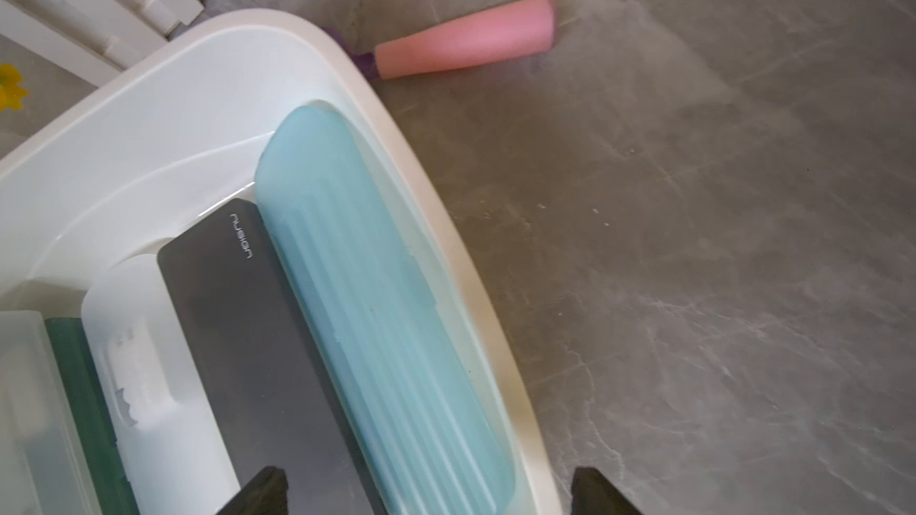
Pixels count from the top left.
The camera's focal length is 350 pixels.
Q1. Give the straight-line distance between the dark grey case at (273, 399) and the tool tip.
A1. 13.7 centimetres.

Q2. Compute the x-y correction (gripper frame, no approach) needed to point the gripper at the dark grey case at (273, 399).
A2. 8.6 centimetres left, then 5.7 centimetres down.

